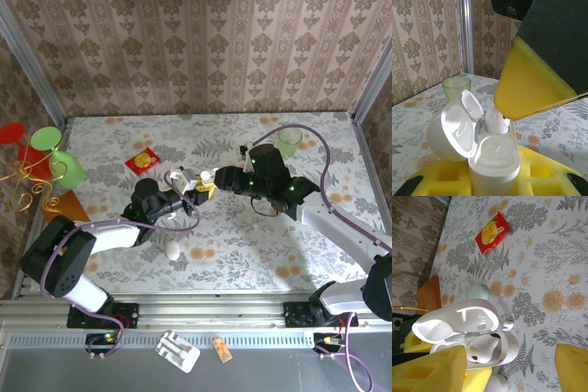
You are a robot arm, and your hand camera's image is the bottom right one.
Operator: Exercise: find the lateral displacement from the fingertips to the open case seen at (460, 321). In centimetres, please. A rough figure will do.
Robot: Roughly 3 cm to the left for the open case seen at (460, 321).
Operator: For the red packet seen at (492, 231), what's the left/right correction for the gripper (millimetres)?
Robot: 40 mm to the left or so.
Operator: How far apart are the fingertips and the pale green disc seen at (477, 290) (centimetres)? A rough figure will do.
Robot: Around 32 cm to the pale green disc seen at (477, 290).
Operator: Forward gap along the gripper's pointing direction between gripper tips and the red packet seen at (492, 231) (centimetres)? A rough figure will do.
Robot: Around 38 cm forward.
